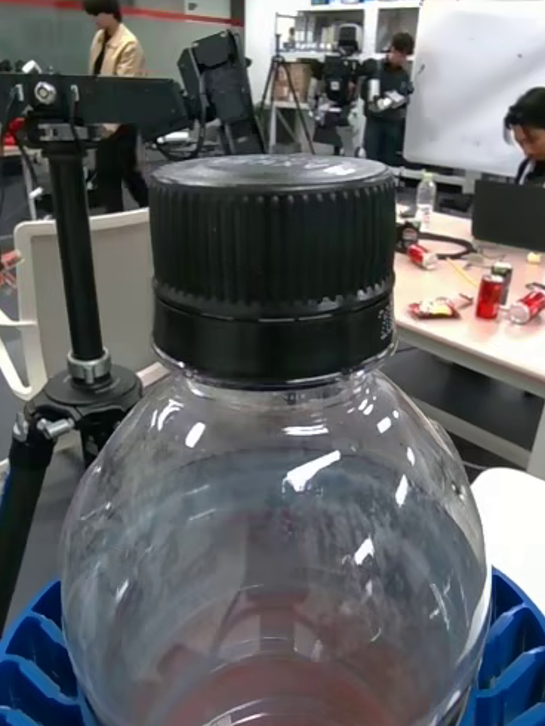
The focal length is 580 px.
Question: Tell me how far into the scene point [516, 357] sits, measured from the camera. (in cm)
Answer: 122.5 centimetres.

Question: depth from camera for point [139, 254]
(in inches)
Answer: 65.3 inches.

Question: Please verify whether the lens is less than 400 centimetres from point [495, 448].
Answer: Yes.

